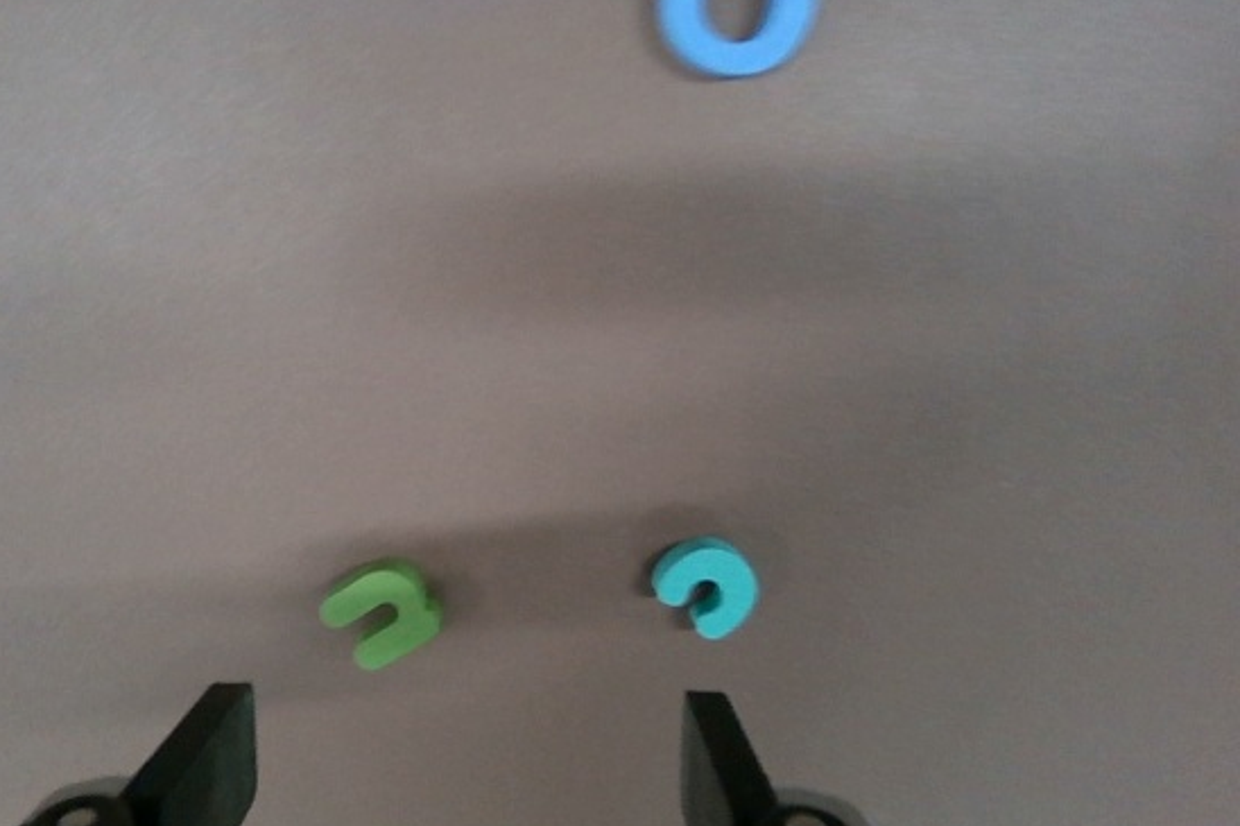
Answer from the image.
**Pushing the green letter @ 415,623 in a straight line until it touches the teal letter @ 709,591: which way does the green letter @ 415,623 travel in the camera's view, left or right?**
right

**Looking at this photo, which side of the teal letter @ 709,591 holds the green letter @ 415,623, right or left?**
left

